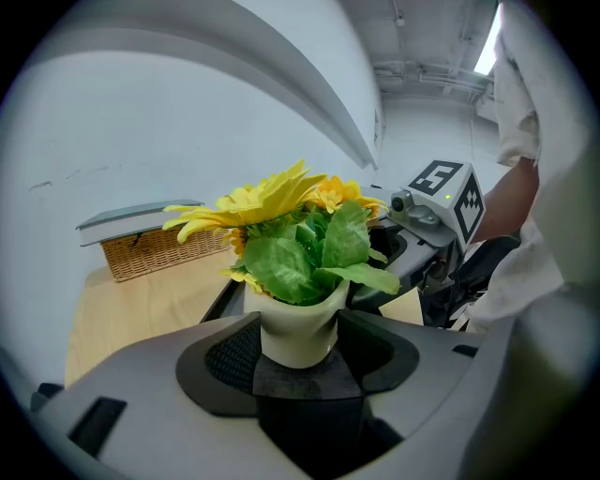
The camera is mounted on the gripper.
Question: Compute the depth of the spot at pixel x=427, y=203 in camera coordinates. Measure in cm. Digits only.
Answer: 11.5

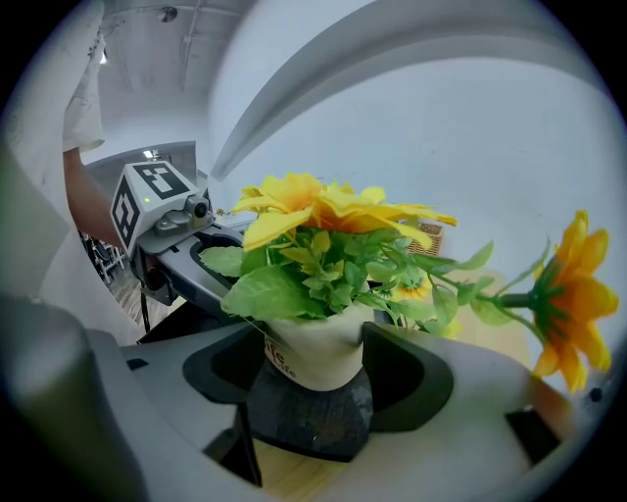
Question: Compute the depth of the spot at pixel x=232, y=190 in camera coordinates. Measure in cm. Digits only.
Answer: 167.2

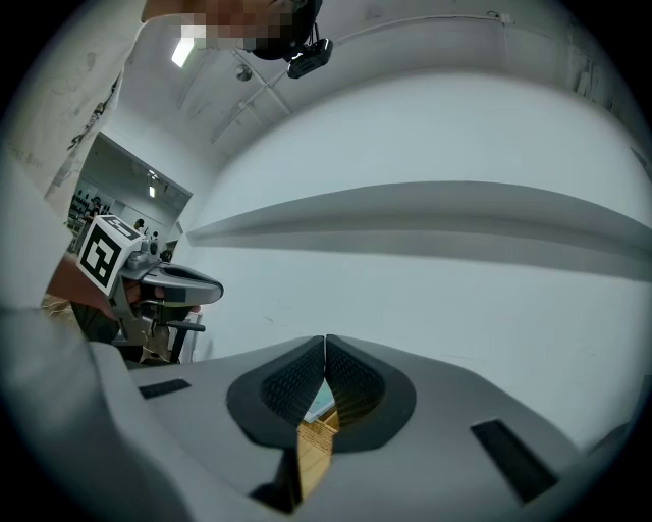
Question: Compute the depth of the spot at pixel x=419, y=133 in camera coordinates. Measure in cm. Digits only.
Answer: 41.5

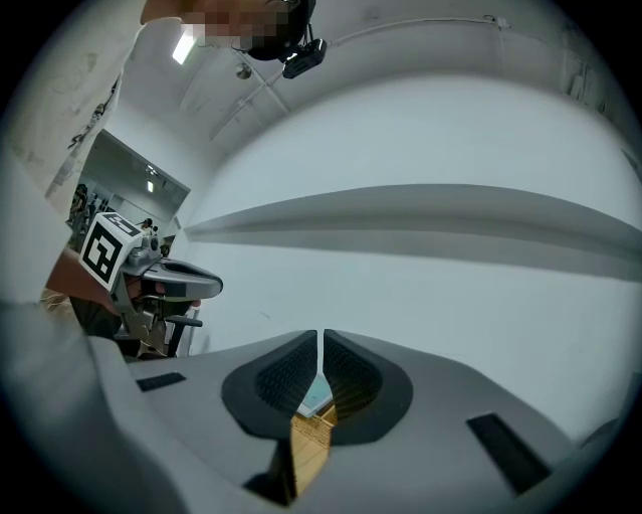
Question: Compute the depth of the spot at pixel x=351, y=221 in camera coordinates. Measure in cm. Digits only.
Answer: 60.7

